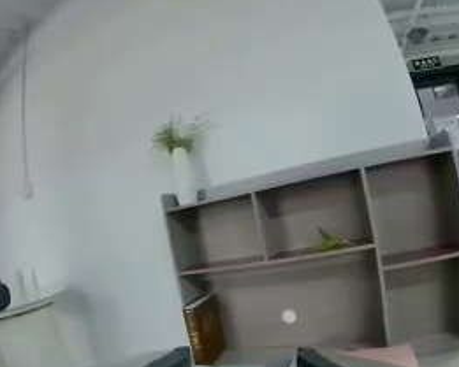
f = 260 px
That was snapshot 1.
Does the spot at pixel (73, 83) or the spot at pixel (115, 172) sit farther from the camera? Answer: the spot at pixel (73, 83)
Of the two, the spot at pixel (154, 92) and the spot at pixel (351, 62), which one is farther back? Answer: the spot at pixel (154, 92)
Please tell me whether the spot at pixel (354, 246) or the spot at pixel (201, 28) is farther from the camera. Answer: the spot at pixel (201, 28)
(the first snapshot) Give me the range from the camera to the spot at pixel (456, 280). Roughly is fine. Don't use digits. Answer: five hundred ninety-nine millimetres
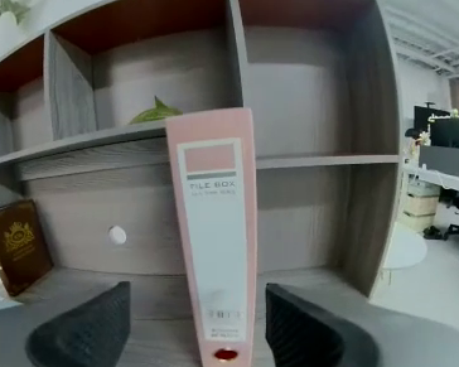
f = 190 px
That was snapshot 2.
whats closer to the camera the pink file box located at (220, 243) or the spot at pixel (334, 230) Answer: the pink file box located at (220, 243)
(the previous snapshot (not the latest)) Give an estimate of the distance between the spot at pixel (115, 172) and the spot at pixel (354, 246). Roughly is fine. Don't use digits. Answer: one thousand three millimetres
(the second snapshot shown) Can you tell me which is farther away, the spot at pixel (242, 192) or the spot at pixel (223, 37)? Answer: the spot at pixel (223, 37)
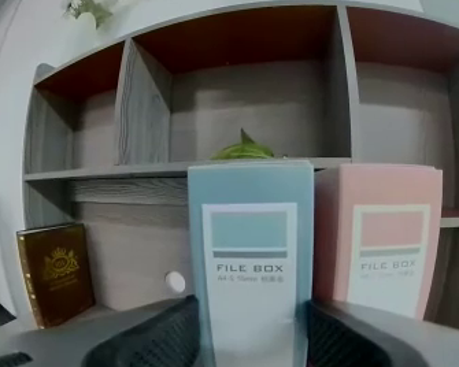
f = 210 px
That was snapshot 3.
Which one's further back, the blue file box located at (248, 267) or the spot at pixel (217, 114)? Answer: the spot at pixel (217, 114)
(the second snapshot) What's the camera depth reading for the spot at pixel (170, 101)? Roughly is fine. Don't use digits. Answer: three hundred fifty millimetres
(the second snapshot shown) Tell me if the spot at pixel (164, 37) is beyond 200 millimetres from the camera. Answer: yep
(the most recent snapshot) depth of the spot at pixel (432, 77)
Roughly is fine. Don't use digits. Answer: two hundred fifty-eight millimetres
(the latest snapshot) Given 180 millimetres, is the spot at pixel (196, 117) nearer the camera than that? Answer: nope
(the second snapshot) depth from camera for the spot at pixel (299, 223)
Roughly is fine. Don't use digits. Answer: four hundred thirteen millimetres
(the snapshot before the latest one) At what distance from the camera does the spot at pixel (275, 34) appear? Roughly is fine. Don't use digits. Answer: three hundred thirty-four millimetres
